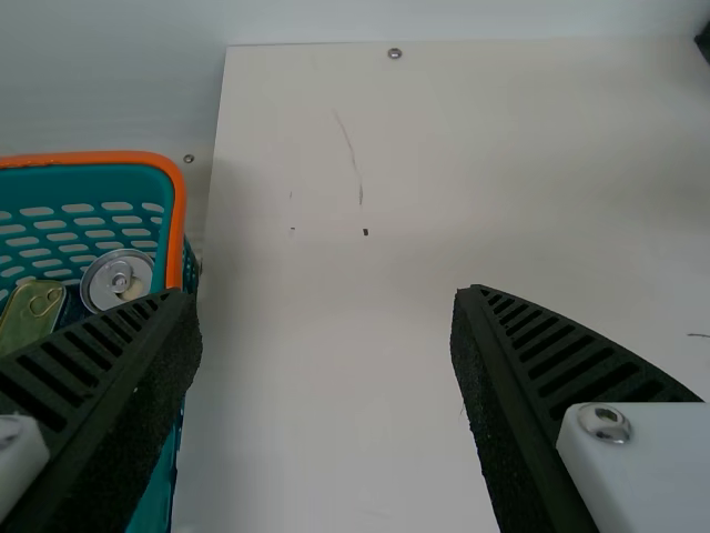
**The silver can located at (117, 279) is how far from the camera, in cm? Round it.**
31 centimeters

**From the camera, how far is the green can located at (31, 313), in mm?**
410 millimeters

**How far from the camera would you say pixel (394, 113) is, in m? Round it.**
0.40 meters

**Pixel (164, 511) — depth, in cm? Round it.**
25 centimeters

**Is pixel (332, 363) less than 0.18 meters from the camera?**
no

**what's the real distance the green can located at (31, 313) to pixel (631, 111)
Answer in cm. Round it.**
60 centimeters

